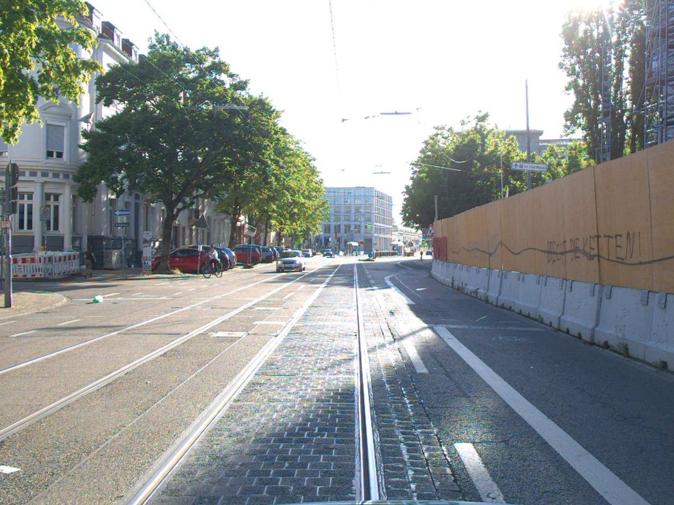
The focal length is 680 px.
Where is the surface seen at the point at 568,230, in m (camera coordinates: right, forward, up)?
(4.71, 13.60, 0.42)

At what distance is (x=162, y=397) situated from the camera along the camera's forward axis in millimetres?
6877

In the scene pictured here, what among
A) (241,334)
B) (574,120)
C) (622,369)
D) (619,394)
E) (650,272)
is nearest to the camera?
(619,394)

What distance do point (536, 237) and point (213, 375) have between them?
34.9 ft

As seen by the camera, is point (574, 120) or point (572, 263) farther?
point (574, 120)

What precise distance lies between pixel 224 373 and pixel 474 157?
147 feet

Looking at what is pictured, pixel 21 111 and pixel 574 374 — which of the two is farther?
pixel 21 111

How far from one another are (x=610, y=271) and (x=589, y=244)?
100 cm

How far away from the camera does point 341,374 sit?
27.0 ft

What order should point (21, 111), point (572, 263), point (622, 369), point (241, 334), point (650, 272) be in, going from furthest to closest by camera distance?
1. point (21, 111)
2. point (572, 263)
3. point (241, 334)
4. point (650, 272)
5. point (622, 369)

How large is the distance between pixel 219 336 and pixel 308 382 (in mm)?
4368

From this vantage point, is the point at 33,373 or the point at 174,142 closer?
the point at 33,373

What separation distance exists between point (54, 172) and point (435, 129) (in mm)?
37906

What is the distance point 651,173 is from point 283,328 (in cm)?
692

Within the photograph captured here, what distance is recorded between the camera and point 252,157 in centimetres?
3619

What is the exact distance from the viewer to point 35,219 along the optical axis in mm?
35967

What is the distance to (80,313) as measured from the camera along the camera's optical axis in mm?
16126

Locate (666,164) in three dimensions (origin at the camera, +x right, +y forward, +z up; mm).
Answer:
(4607, 9302, 1178)

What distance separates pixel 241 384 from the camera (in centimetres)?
760

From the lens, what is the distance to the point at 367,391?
7.28 m

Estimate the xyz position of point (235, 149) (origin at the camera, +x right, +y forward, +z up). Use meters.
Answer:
(-6.23, 42.08, 6.02)

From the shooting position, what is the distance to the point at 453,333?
12.4m

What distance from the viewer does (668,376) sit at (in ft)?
27.9
